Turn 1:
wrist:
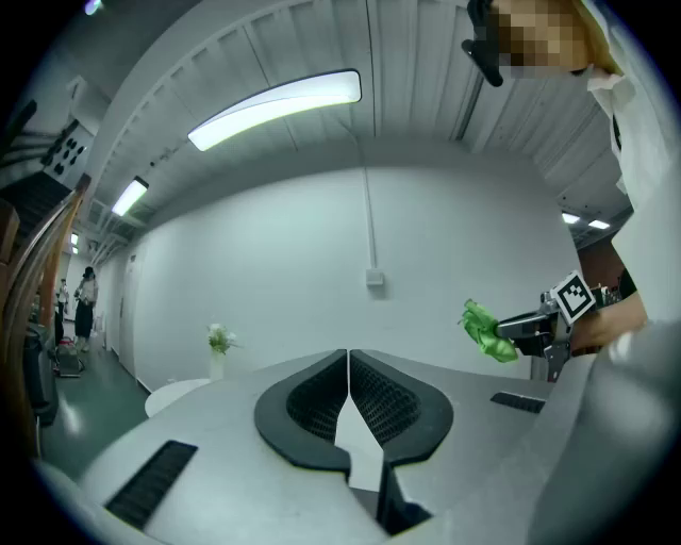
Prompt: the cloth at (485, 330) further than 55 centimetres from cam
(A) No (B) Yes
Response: A

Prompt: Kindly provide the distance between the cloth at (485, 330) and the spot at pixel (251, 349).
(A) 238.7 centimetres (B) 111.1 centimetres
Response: B

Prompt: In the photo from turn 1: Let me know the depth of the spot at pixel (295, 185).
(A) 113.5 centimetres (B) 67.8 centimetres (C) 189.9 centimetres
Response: A

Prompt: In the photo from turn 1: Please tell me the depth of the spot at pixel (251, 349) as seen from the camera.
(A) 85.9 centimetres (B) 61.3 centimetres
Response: A

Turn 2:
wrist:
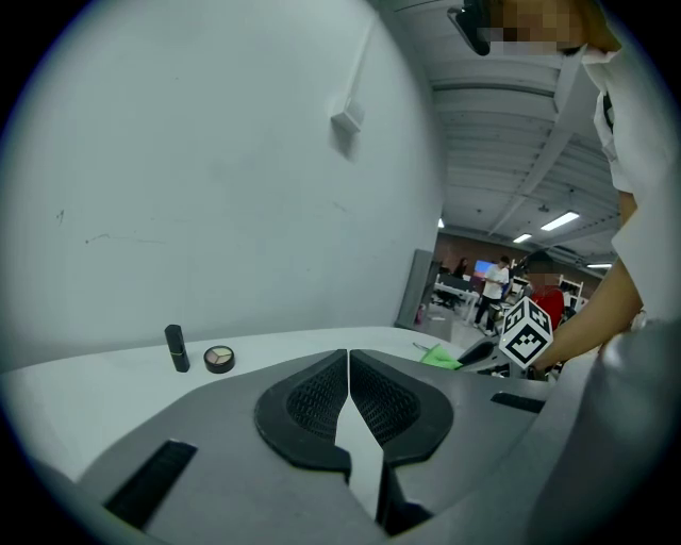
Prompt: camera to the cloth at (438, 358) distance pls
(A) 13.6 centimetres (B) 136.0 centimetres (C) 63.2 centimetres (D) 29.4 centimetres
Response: D

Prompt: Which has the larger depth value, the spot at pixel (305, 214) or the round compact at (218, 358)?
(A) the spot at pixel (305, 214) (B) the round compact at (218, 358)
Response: A

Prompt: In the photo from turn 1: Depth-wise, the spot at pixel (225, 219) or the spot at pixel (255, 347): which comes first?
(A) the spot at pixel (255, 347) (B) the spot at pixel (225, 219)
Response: A

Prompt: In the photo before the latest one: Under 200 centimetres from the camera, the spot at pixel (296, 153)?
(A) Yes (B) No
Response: A

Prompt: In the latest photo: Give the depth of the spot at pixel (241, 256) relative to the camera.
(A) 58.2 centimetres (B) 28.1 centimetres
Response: B

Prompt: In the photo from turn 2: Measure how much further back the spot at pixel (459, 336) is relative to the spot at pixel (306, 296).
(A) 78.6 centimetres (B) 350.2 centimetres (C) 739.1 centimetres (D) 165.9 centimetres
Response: D

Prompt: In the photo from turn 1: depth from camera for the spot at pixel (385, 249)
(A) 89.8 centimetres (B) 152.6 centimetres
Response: A

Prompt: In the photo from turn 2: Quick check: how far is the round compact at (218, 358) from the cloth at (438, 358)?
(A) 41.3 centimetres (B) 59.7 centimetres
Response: A

